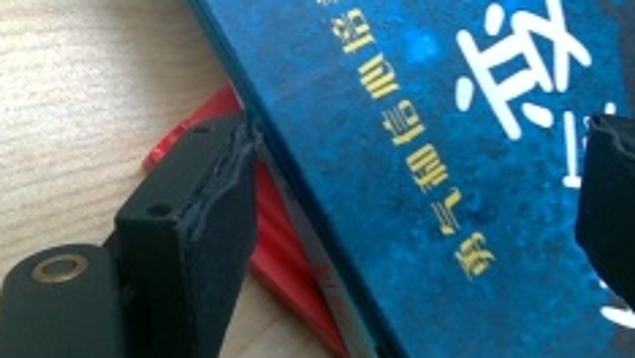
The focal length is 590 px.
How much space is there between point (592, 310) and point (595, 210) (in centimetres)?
2.7

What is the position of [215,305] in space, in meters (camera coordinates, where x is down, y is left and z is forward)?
(0.016, 0.013, 0.077)

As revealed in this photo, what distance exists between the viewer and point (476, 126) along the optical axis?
10.2 centimetres

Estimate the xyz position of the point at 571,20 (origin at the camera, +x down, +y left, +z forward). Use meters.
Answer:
(-0.035, -0.056, 0.123)

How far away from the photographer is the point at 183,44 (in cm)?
12.1

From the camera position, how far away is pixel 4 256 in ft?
0.339

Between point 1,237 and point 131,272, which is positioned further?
point 1,237

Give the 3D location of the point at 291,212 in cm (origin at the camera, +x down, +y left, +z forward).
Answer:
(0.5, 0.4, 9.6)

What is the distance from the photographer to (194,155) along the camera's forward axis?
0.266 ft

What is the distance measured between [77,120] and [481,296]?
7.9cm

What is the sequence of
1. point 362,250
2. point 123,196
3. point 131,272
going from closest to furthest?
point 131,272, point 362,250, point 123,196

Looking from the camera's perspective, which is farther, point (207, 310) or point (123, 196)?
point (123, 196)

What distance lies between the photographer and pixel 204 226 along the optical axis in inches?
2.78

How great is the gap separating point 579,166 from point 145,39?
0.090m

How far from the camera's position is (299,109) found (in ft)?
0.298

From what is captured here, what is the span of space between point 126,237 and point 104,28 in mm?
62

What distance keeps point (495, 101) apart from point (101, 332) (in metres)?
0.077

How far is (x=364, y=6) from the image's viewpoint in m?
0.097

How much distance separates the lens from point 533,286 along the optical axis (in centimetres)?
10.2

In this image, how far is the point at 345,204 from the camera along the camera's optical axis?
0.091 metres

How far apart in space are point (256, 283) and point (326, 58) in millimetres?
50

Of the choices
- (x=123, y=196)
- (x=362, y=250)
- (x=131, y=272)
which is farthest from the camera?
(x=123, y=196)

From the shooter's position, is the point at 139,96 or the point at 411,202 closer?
the point at 411,202
